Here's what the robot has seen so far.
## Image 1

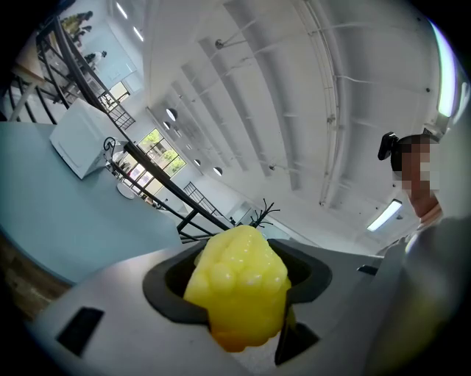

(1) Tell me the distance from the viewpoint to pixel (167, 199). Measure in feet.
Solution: About 23.0 feet.
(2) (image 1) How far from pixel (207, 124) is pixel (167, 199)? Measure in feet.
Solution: About 18.5 feet.
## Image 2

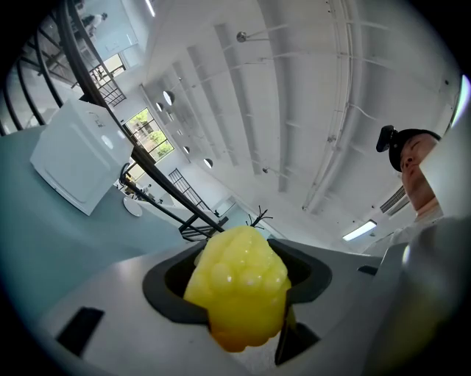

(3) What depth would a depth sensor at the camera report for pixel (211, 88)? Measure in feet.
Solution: About 10.6 feet.
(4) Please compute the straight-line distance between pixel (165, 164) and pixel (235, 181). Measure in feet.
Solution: About 16.1 feet.
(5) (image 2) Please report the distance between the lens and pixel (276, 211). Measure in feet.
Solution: About 14.8 feet.
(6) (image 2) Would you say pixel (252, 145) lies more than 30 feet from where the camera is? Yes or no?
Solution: No.
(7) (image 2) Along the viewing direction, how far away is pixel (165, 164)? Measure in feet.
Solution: About 21.8 feet.
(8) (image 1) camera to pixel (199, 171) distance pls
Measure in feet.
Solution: About 26.4 feet.
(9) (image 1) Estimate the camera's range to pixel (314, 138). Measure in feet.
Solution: About 7.2 feet.
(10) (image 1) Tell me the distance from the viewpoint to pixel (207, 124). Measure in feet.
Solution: About 16.1 feet.
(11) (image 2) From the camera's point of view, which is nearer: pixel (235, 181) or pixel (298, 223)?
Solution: Pixel (298, 223).
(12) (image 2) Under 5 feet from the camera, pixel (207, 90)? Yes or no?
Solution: No.
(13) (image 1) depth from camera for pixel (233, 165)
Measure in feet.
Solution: About 21.3 feet.
